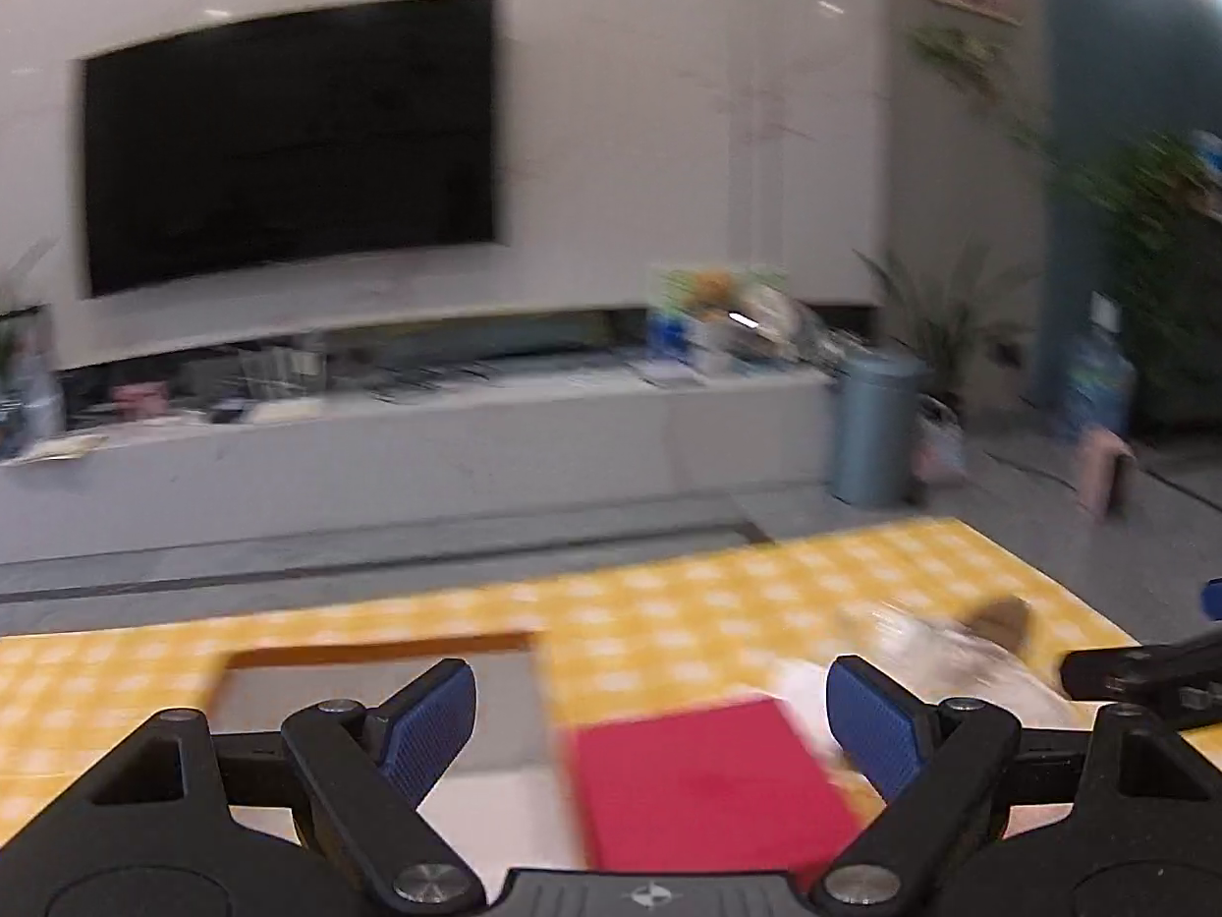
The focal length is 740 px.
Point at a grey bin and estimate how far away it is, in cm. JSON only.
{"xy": [878, 429], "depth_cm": 183.3}
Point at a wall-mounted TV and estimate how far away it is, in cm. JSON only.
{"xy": [284, 144], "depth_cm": 152.0}
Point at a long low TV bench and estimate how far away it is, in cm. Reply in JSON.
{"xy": [353, 449], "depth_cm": 172.2}
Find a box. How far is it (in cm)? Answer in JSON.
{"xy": [382, 667], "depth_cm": 43.0}
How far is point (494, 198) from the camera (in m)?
1.725
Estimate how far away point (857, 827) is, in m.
0.289
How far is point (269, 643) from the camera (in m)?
0.620
